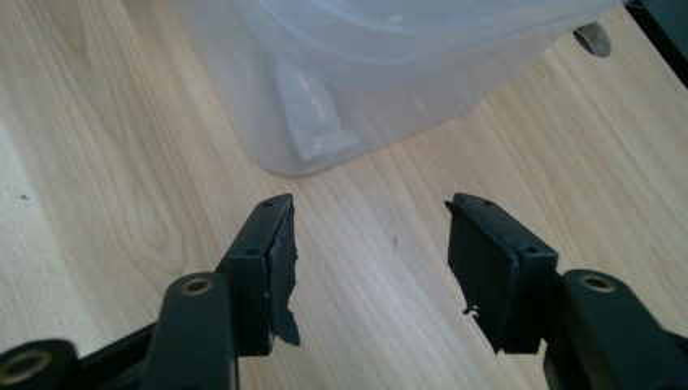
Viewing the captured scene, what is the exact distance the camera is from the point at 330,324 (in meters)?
0.171

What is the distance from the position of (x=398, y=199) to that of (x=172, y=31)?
155mm

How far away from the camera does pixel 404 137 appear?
0.718 feet

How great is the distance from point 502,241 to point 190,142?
15.3 cm

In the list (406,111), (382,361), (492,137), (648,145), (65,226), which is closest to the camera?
(65,226)

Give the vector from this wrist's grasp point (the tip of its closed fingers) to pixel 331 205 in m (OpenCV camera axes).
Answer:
(-0.015, -0.001, 0.077)

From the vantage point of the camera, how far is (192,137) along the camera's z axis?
17.7cm

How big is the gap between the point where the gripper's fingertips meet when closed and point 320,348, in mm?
87

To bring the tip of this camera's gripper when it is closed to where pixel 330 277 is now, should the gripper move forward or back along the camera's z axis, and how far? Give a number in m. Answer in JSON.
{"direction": "forward", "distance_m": 0.065}

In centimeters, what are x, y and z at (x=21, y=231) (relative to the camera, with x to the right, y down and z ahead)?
(-13.1, 1.5, 14.3)

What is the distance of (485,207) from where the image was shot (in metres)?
0.092

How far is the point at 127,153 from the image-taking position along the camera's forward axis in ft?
0.540

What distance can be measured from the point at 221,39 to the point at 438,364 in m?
0.212

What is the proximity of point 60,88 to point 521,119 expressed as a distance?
282 mm

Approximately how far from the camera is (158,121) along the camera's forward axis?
17.4 cm

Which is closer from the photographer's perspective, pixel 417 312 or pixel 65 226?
pixel 65 226

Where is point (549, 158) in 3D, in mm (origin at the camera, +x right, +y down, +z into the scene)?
(150, -27, 256)

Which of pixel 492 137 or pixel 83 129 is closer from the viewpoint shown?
pixel 83 129

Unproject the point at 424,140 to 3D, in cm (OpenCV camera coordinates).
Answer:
(5.1, -3.4, 22.4)

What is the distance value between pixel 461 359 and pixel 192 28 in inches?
9.16

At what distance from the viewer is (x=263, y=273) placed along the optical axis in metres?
0.070

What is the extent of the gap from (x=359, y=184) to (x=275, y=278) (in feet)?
0.422

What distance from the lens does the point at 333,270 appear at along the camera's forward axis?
179 mm

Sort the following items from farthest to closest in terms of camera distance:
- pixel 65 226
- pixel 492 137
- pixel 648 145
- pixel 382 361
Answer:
pixel 648 145
pixel 492 137
pixel 382 361
pixel 65 226

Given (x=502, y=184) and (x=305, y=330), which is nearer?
(x=305, y=330)

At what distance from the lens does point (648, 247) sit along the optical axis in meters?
0.259

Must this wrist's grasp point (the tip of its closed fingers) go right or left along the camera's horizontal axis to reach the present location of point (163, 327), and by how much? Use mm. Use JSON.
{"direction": "left", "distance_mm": 37}
